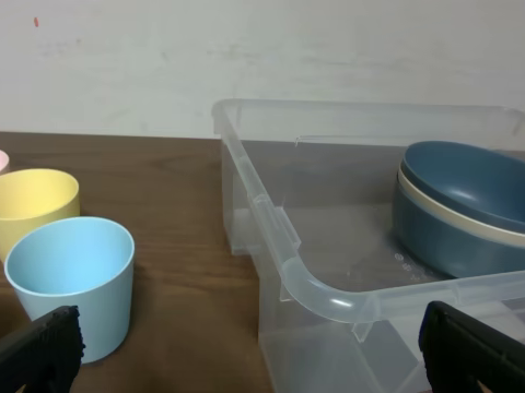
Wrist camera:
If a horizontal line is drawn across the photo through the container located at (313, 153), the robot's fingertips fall below it.
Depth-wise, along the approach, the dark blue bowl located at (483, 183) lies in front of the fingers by 31.3 cm.
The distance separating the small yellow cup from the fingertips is 29.3 cm.
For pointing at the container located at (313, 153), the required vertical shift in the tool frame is down.
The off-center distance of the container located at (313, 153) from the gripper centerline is 8.0 cm to the right.
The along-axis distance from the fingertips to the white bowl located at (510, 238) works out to 18.8 cm.
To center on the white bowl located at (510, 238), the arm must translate right.
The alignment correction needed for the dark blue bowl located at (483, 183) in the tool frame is 28.5 cm to the right and 9.8 cm down.
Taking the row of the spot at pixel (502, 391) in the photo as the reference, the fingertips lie above it.
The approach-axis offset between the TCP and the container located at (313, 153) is 32.5 cm.
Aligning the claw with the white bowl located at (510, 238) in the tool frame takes 23.1 cm to the right and 9.4 cm down.
